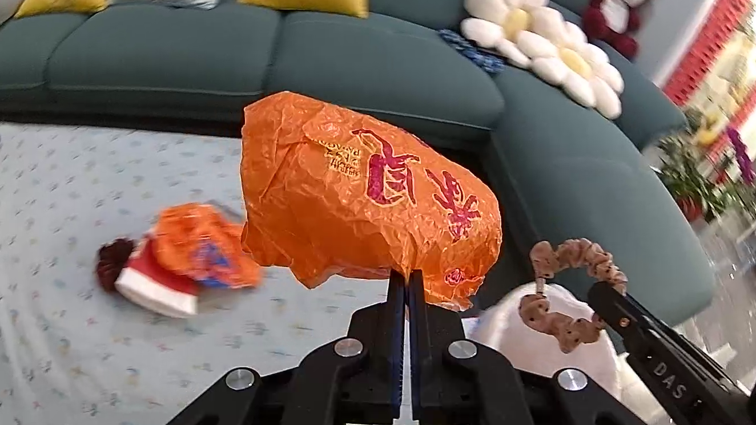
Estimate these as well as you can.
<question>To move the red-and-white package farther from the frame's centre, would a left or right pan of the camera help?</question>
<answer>right</answer>
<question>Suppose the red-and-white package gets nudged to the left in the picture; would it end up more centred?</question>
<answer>no</answer>
